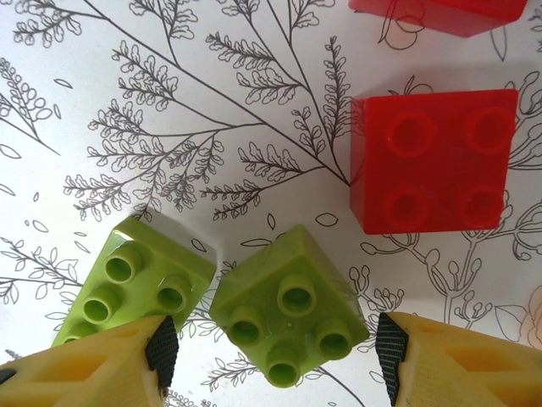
To make the square red brick seen at [436, 161] bump the oblong green brick seen at [131, 284] by a sideways shove, should the shove go rightward or leftward, as the camera sees it? leftward
After mirroring the image left-to-right, which would appear higher, the oblong green brick seen at [131, 284] or the square red brick seen at [436, 161]? the square red brick
If the camera were centred on the square green brick seen at [288, 314] and should pan to centre the square red brick seen at [436, 161], which pan direction would be an error, left or right? left
For a viewer looking at a mirror reflection of this photo, which item sits on the left-hand side, the square green brick seen at [288, 314] or the oblong green brick seen at [131, 284]? the square green brick
